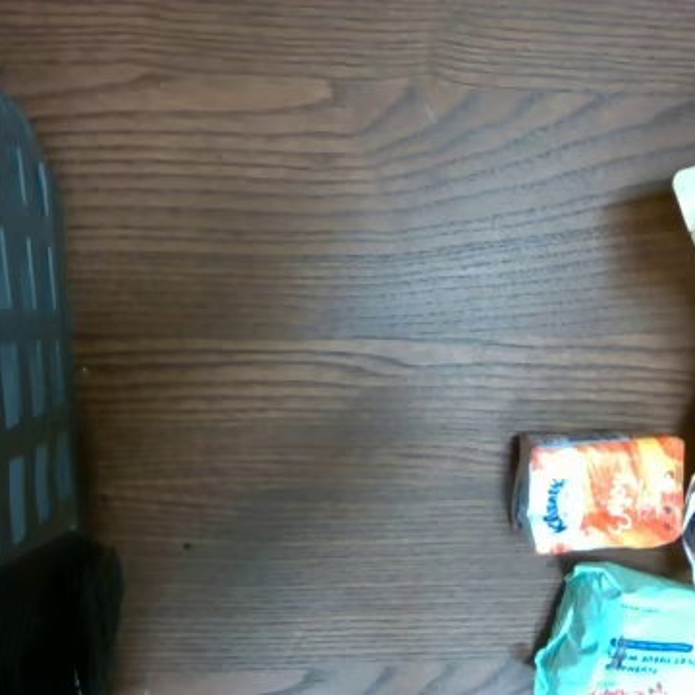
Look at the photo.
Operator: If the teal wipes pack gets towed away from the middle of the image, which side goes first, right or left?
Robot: right
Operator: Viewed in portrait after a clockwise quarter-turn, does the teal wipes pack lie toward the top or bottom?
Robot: bottom
